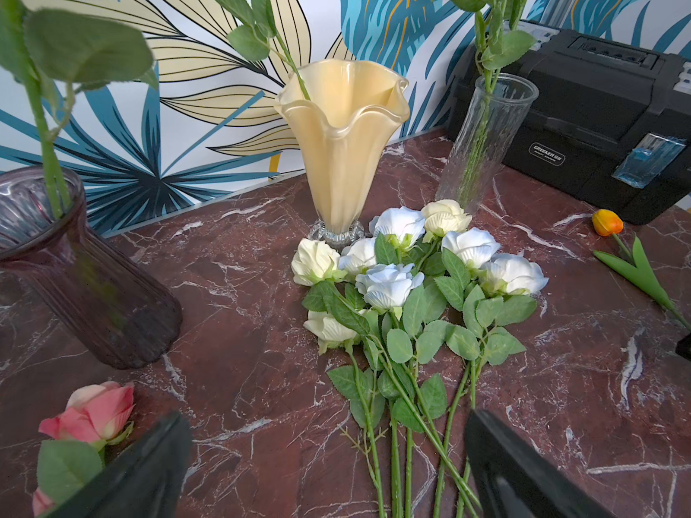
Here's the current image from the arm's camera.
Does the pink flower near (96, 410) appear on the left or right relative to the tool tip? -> left
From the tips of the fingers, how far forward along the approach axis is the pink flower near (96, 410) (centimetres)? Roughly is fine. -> 13 cm
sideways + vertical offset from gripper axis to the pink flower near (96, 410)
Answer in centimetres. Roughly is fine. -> left 23 cm, down 17 cm
